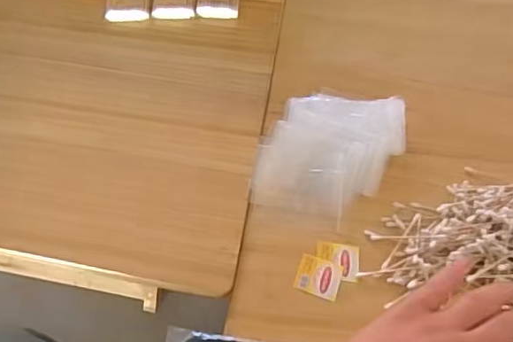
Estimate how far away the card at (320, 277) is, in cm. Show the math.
Endpoints: (297, 270), (340, 284)
Real size ≈ 4.6 cm
Size in pixels = √((340 - 297)² + (284 - 270)²) = 45 px
Focal length ≈ 530 px
Depth = focal length × real size / size in pixels = 530 × 4.6 / 45 = 54.2 cm
